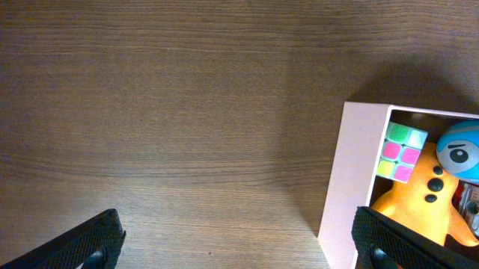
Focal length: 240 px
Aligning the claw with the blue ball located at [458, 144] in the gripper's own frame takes 21 centimeters right and 4 centimeters down.
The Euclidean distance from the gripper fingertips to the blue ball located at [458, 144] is 25 centimeters.
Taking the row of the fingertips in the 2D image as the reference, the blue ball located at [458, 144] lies above it.
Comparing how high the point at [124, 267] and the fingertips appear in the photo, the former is lower.
